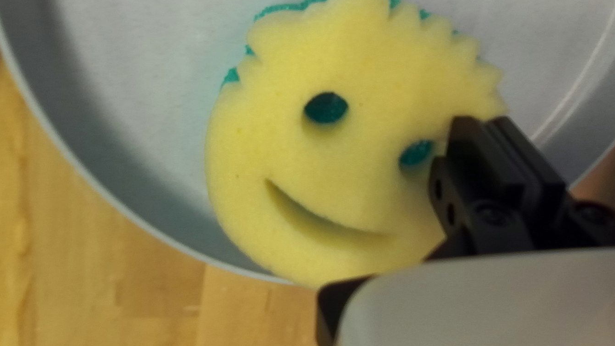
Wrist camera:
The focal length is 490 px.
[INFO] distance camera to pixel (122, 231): 0.20 m
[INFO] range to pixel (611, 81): 0.22 m
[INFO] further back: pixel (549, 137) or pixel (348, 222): pixel (549, 137)
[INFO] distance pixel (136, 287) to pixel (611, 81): 0.23 m
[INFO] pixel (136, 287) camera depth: 0.21 m
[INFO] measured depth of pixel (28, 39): 0.14 m
